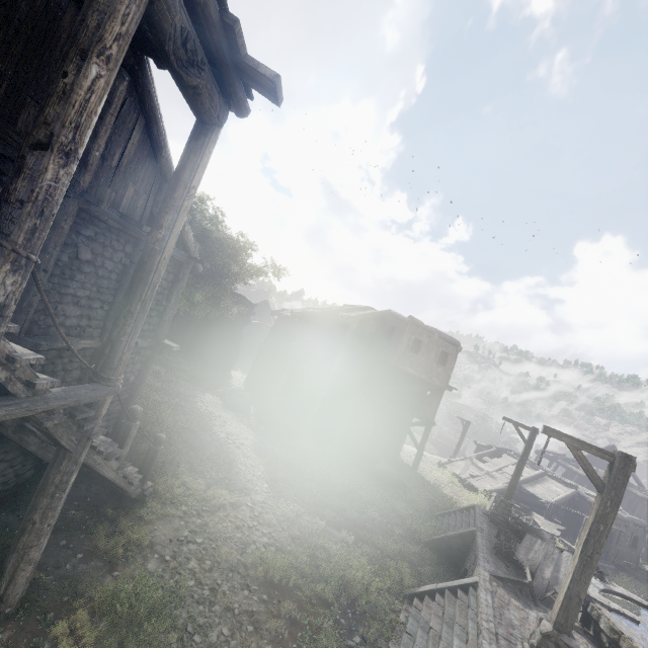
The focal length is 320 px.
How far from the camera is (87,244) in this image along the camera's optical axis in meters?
6.67

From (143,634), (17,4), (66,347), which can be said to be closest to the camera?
(17,4)

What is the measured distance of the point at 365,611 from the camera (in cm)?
836

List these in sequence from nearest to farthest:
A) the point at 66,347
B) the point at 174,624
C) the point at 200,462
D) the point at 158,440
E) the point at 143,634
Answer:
1. the point at 143,634
2. the point at 174,624
3. the point at 66,347
4. the point at 158,440
5. the point at 200,462

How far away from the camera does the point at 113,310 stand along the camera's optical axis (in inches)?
314

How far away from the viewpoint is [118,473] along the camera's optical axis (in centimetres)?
689

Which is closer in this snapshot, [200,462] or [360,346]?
[200,462]

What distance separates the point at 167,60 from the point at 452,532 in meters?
17.6

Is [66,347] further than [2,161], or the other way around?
[66,347]

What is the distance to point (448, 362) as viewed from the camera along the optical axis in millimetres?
21281

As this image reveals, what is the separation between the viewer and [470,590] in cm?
879

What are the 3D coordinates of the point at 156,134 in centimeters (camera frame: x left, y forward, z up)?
(366, 707, 414)

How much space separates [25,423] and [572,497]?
31.7 meters

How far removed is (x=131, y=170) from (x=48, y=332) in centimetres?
378

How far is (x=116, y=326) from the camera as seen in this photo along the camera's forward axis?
529 centimetres

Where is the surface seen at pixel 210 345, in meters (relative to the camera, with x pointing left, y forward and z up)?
(9.72, 27.66, -1.86)

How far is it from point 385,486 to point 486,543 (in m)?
6.56

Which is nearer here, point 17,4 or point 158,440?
point 17,4

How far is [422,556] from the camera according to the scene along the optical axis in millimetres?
12430

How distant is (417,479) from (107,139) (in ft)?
77.4

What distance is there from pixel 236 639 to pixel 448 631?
491 centimetres

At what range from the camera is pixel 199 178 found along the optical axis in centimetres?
555

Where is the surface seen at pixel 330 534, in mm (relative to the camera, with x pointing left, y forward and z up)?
(-227, 11180, -7249)
